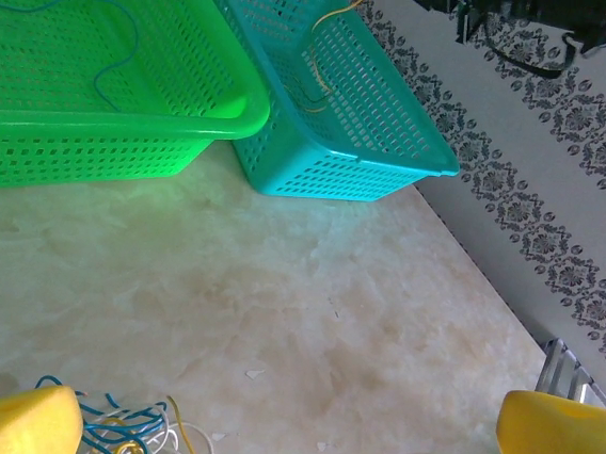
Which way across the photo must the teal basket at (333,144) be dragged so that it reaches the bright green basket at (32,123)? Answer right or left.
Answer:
Left.
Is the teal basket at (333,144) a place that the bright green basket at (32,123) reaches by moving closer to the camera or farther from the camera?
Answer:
Farther.
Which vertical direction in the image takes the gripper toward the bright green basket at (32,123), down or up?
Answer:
Up.
